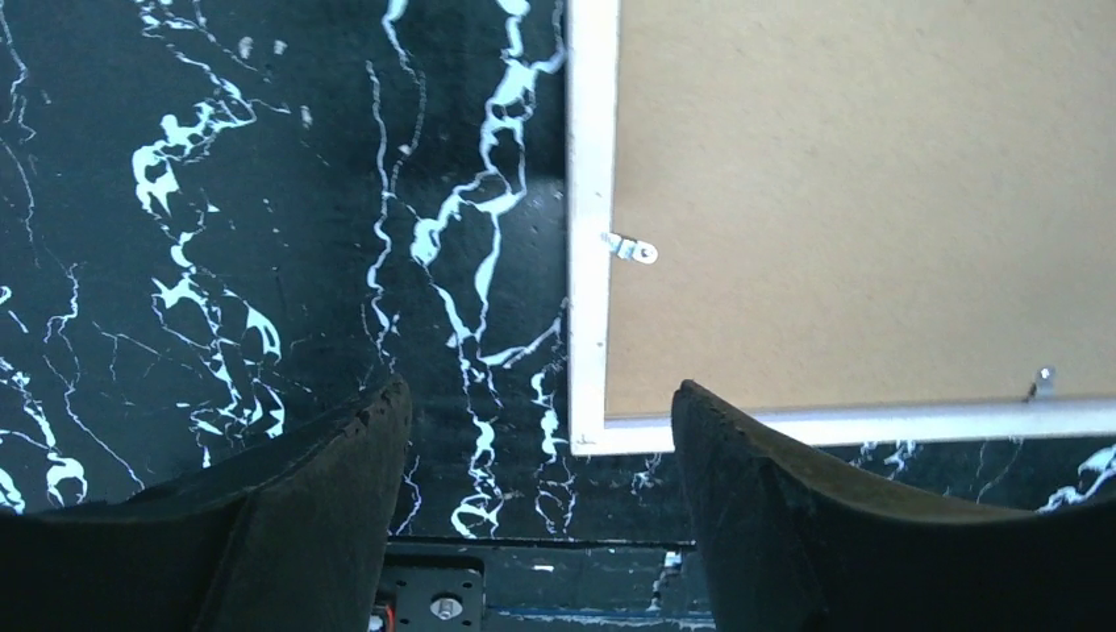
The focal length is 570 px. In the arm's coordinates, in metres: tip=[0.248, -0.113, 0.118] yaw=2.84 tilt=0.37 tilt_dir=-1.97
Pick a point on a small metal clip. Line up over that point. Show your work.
Small metal clip: pixel (629, 249)
Spot straight below the gripper: (532, 245)
Offset right in the picture ≈ 0.039 m
Offset up in the picture ≈ 0.003 m
Picture right, in the arm's axes = (cos(yaw), sin(yaw)) = (cos(2.84), sin(2.84)) = (-0.955, 0.297)
Picture up, in the arm's axes = (-sin(yaw), cos(yaw)) = (-0.297, -0.955)
Move = offset right × picture right + offset up × picture up = 0.039 × (-0.955, 0.297) + 0.003 × (-0.297, -0.955) = (-0.038, 0.009) m
New position = tip + move = (0.248, -0.113) + (-0.038, 0.009) = (0.210, -0.104) m
Length of the move = √((-0.038)² + 0.009²) = 0.039 m
Lined up before moving (within 0.02 m)? 0.039 ≥ 0.02, so no
